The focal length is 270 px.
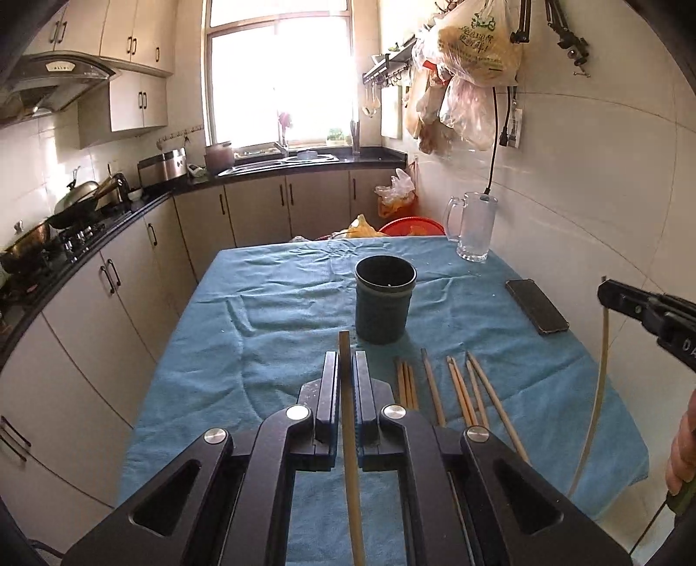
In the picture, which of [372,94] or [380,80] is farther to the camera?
[372,94]

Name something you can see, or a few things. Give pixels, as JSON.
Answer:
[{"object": "window", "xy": [279, 74]}]

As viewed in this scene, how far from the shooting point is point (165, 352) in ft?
1.134

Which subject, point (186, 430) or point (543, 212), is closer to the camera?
point (186, 430)

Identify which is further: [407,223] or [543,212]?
[407,223]

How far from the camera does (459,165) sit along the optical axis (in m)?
0.892

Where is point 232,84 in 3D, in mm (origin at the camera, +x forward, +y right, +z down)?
(1484, -880, -1596)

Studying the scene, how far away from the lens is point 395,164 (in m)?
1.424

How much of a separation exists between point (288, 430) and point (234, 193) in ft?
5.215

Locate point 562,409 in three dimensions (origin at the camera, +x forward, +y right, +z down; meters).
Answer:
(0.244, 0.290, 0.161)

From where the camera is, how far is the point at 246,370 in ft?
1.087

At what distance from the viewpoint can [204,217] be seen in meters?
1.445

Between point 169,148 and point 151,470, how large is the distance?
7.358 ft

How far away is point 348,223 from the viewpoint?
1.609 meters

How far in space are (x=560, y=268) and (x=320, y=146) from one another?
183.7cm

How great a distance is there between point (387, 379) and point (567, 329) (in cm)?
36.0

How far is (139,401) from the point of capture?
853 mm

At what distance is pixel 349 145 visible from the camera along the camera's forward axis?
6.025ft
